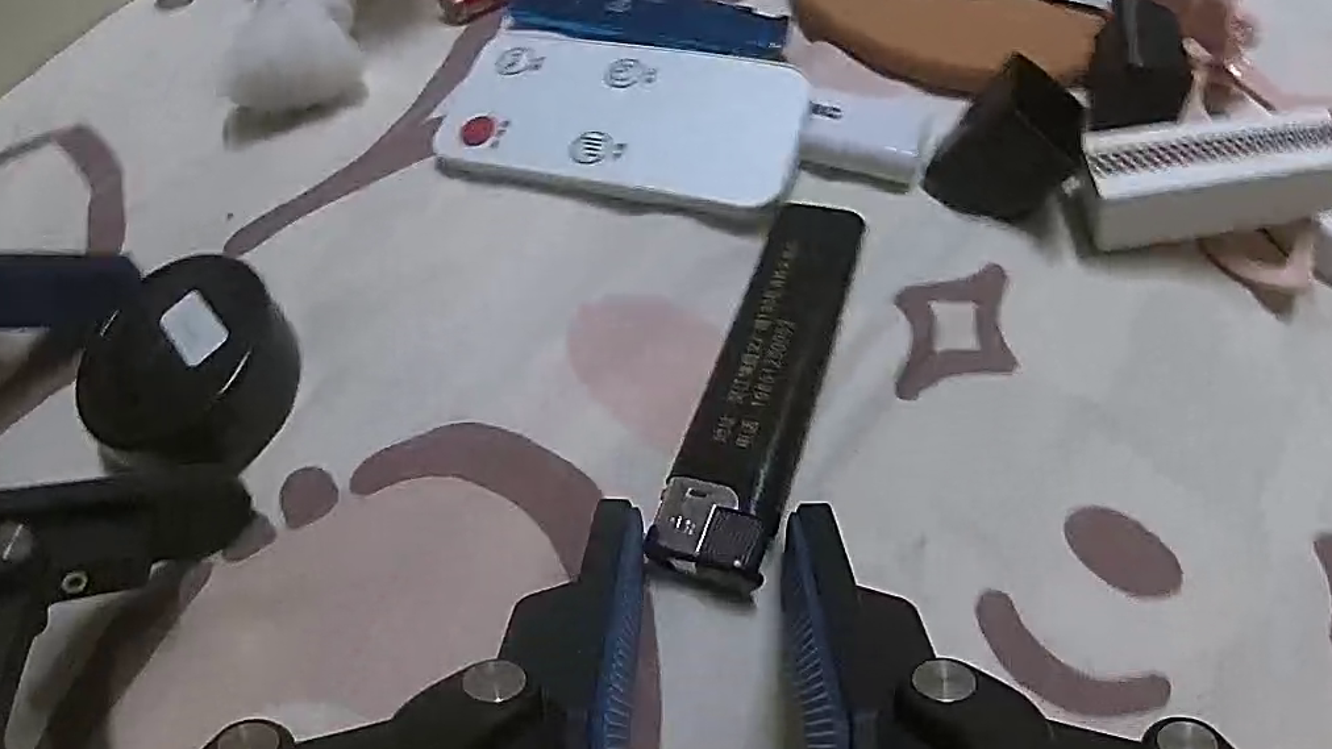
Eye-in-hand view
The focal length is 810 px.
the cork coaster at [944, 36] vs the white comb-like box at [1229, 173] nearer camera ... The white comb-like box
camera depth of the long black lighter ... 0.124 m
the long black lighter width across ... 0.018 m
